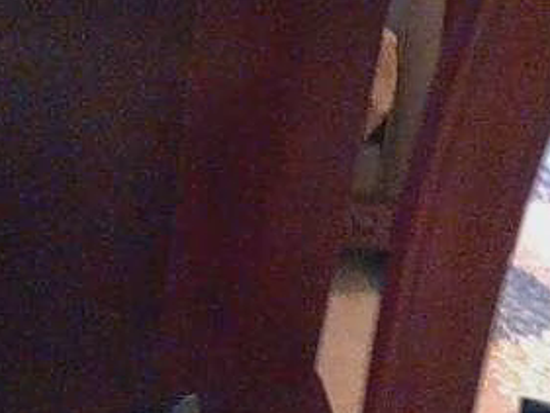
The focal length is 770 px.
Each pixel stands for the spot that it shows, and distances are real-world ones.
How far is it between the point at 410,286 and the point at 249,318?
41.4 centimetres

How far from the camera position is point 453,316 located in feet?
1.473

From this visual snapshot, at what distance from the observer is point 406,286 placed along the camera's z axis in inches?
17.36

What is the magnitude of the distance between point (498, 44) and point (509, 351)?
2.876ft

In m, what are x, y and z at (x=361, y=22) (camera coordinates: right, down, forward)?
(0.083, -0.174, 0.730)

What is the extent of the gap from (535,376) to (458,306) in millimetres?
736

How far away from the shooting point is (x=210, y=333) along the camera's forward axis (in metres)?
0.817

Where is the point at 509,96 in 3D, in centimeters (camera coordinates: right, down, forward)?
(12.4, -5.8, 39.7)

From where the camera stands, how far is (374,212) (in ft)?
3.983

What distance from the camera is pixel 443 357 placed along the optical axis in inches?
17.95

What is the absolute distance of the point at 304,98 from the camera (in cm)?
74.8

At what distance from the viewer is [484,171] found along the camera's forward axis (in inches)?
16.43

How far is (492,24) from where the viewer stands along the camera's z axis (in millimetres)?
373

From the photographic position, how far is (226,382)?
0.849 metres

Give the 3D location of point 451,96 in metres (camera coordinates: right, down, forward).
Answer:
(0.092, -0.057, 0.396)
